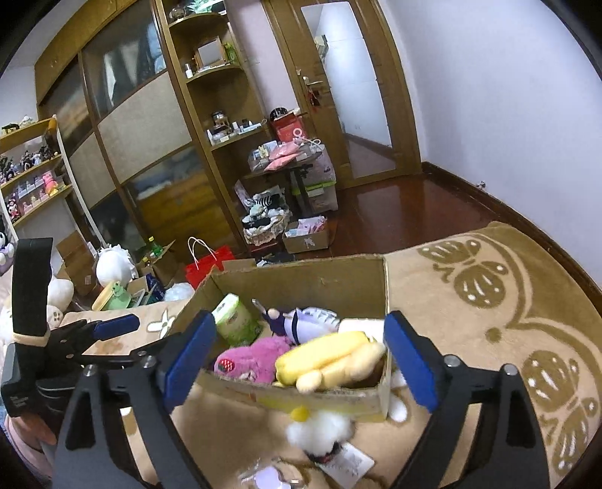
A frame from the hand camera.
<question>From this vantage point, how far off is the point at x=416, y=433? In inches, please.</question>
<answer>approx. 6 inches</answer>
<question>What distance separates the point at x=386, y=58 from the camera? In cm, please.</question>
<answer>approx. 128 centimeters</answer>
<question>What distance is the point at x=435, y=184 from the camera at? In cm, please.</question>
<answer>approx. 160 centimeters</answer>
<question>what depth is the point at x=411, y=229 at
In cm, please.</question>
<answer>approx. 124 centimeters</answer>
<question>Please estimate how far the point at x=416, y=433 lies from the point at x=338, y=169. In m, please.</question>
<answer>approx. 1.89 meters</answer>
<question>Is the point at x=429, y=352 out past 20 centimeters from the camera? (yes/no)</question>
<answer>no</answer>
